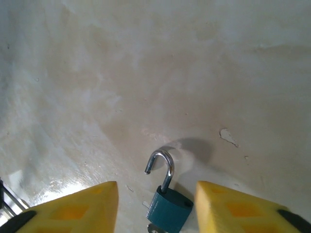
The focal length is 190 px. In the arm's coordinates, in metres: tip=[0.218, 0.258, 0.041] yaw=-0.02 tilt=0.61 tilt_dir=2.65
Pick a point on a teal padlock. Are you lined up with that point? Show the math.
Teal padlock: pixel (170, 209)
Where the gripper would land, going straight down: (183, 167)
Gap right in the image ≈ -0.004 m
Gap up in the image ≈ -0.024 m
Image right, in the arm's axes = (cos(yaw), sin(yaw)) = (cos(-0.02), sin(-0.02)) = (1.000, -0.020)
Image up, in the arm's axes = (-sin(yaw), cos(yaw)) = (0.020, 1.000)
Move = gap right * image right + gap up * image up = -0.004 * (1.000, -0.020) + (-0.024) * (0.020, 1.000) = (-0.004, -0.024) m
Goal = tip + move = (0.218, 0.258) + (-0.004, -0.024) = (0.214, 0.234) m
Distance to move = sqrt((-0.004)^2 + (-0.024)^2) = 0.024 m
Lined up (within 0.02 m)? 0.024 >= 0.02, so no
